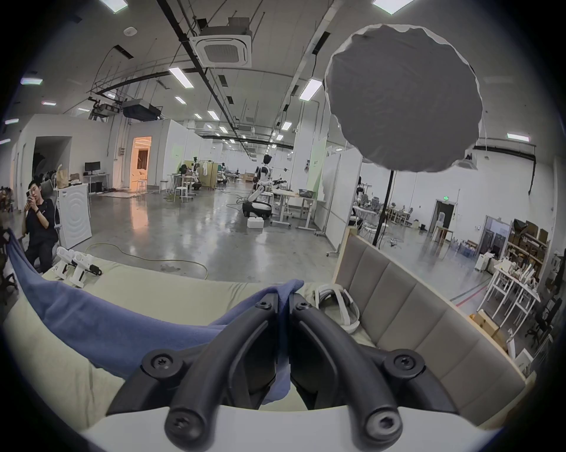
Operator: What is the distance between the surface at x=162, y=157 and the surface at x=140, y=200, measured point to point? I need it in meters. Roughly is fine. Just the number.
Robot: 2.2
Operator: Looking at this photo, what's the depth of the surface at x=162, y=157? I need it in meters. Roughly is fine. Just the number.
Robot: 5.0
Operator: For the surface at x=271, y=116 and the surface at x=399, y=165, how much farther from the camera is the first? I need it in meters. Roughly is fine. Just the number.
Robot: 5.8
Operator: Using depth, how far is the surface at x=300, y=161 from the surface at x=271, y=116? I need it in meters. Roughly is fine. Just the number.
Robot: 3.2
